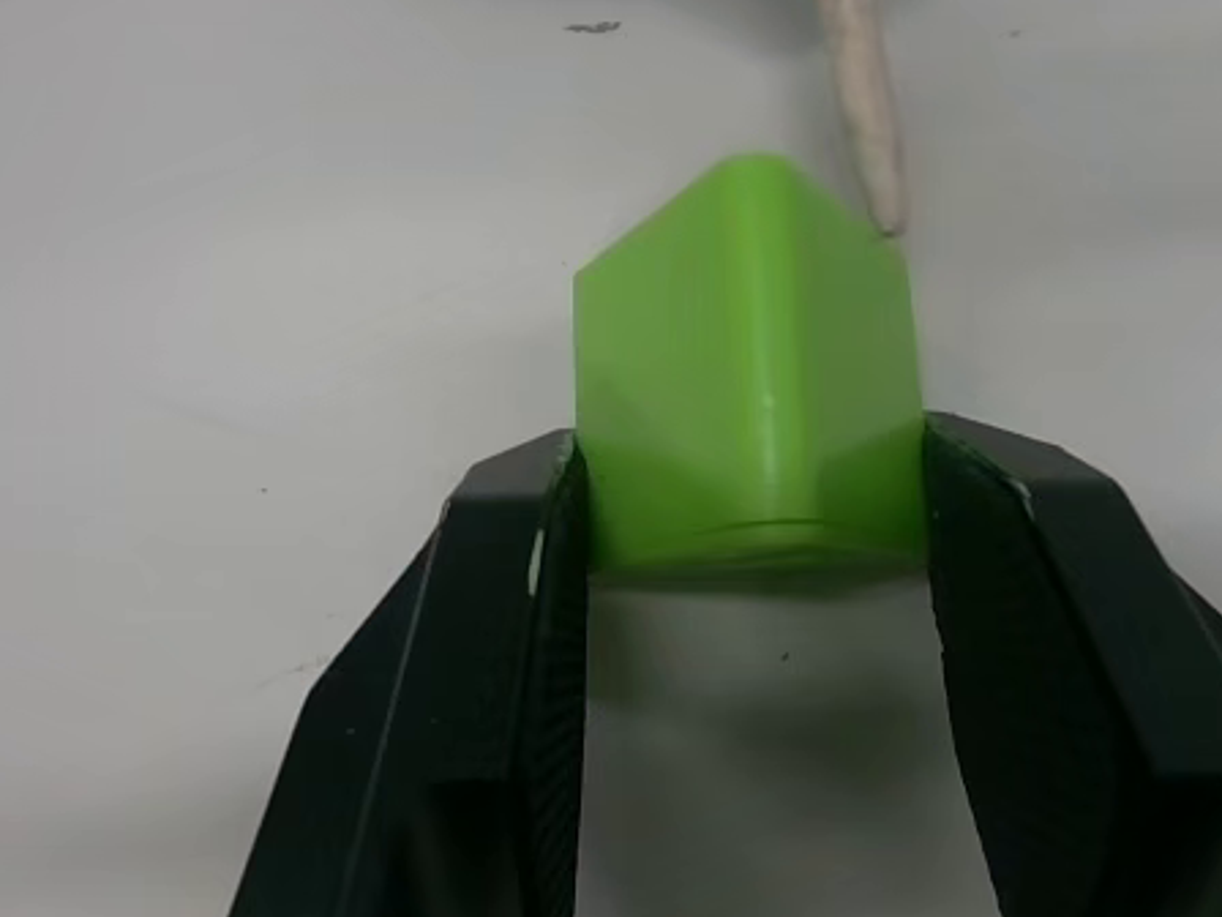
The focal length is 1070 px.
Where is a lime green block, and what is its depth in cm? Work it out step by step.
Position in the image: (748, 397)
Opposite edges: (740, 156), (753, 563)
Size in the image = √((753 - 740)² + (563 - 156)²) = 407 px
Real size ≈ 3.3 cm
Depth = focal length · real size / size in the image = 1070 · 3.3 / 407 = 8.7 cm
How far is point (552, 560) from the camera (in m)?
0.073
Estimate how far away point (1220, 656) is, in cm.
6.4
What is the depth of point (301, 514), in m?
0.108
